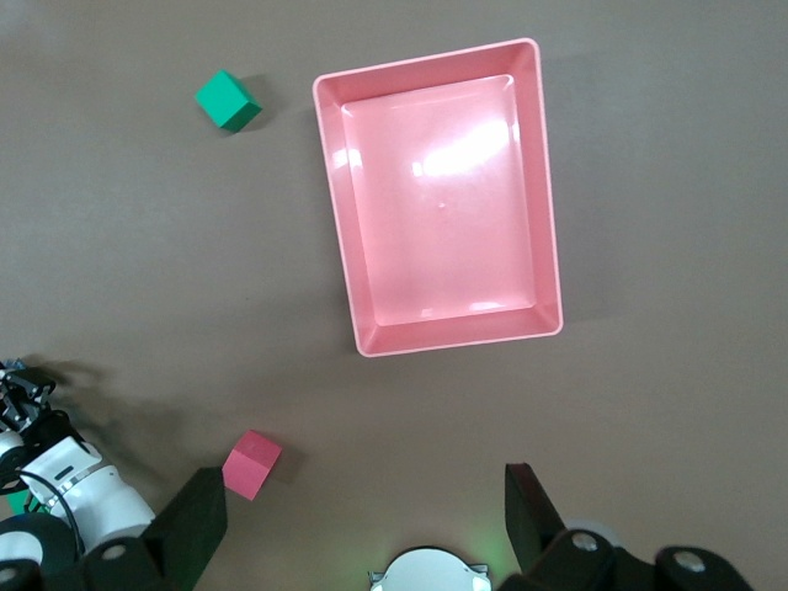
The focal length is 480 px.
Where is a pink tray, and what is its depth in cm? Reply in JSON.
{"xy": [436, 138], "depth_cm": 60.7}
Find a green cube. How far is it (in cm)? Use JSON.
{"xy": [228, 104], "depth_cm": 57.1}
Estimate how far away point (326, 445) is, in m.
0.71
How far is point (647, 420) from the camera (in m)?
0.66
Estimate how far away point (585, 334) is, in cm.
64.4
